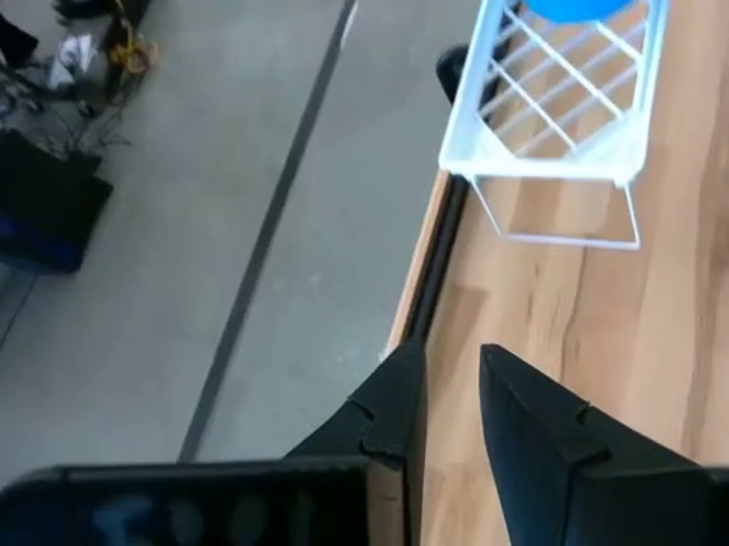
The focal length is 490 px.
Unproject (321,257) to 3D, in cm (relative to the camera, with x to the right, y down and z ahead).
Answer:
(-14.1, -5.3, 167.1)

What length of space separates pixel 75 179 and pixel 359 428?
264.7 cm

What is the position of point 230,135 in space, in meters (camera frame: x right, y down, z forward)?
(-0.567, -0.586, 2.161)

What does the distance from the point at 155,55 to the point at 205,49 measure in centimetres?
39.9

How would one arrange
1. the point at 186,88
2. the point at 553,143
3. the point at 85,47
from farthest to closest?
the point at 85,47 → the point at 186,88 → the point at 553,143

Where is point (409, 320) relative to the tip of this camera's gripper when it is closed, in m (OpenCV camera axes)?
(0.024, 0.027, 0.376)

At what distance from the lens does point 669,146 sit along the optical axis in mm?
424

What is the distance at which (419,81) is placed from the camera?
67.50 inches

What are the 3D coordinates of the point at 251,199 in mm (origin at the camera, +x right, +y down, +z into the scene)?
(-431, -284, 1952)

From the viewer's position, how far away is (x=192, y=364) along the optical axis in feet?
5.965

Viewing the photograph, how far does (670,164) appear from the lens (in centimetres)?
41.8

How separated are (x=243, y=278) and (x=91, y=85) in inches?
66.19

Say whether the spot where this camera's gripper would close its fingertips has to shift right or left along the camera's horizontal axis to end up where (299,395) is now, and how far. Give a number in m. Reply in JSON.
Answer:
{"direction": "left", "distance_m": 0.216}

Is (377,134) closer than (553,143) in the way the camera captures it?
No

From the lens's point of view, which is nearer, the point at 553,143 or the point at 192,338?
the point at 553,143

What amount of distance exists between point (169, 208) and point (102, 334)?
59.2cm

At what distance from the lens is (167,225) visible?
7.100 ft

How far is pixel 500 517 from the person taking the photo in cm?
39.7

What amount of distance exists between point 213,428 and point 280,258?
1.999 ft

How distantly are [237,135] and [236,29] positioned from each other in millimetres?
656

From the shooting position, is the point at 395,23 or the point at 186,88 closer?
the point at 395,23

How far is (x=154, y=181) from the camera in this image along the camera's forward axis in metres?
2.330

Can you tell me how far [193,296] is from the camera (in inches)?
76.16

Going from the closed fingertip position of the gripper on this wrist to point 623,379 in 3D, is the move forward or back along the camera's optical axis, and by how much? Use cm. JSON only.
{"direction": "forward", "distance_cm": 27.5}

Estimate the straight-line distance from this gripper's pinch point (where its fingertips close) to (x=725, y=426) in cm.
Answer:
35.1

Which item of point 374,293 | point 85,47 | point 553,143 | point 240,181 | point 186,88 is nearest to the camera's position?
point 553,143

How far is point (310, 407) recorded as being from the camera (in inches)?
59.08
